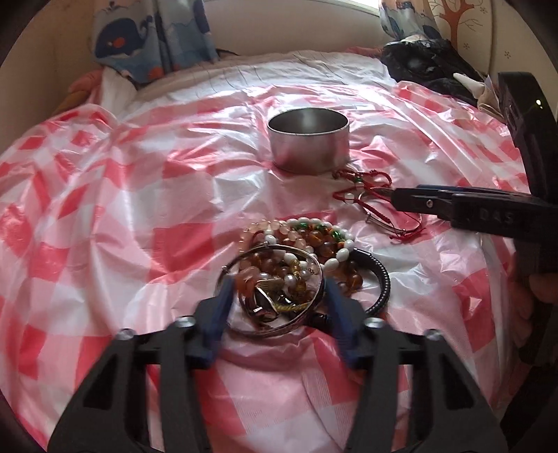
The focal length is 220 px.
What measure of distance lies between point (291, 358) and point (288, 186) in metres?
0.15

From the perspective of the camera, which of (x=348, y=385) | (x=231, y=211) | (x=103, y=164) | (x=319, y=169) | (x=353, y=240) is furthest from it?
(x=103, y=164)

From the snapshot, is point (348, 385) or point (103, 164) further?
point (103, 164)

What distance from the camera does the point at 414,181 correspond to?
0.658 feet

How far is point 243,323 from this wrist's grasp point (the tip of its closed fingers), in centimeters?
3.4

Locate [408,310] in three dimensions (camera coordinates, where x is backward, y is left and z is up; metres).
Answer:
(-0.110, -0.084, -0.053)

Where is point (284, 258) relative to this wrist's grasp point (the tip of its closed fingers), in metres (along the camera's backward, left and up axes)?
(-0.011, -0.005, 0.013)

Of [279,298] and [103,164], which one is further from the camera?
[103,164]

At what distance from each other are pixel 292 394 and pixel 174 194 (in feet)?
0.60

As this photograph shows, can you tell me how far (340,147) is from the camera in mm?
215

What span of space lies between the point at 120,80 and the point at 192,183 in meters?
0.74

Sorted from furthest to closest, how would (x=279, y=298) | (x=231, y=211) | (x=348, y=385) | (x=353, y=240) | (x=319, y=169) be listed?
(x=319, y=169)
(x=231, y=211)
(x=353, y=240)
(x=279, y=298)
(x=348, y=385)

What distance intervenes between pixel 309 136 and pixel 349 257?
12.5cm

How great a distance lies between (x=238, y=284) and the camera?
12.2 cm

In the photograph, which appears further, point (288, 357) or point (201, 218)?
point (201, 218)

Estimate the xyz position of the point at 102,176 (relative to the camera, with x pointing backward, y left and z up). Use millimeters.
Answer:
(-177, 196, 56)

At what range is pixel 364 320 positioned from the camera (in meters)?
0.08

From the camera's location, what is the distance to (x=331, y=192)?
201 millimetres

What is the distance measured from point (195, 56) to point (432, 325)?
42.81 inches

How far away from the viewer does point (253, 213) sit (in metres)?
0.18

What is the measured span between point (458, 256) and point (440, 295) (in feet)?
0.17

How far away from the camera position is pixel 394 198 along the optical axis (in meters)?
0.15

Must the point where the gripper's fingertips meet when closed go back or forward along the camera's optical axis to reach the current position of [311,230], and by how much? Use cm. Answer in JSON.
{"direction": "forward", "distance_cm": 3.3}

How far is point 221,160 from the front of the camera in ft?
0.72

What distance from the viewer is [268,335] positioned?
104 mm

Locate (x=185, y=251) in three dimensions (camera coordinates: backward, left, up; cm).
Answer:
(-15.7, 7.2, -2.0)

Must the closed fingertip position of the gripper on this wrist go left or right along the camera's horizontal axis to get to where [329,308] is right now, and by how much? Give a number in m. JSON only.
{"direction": "right", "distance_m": 0.026}
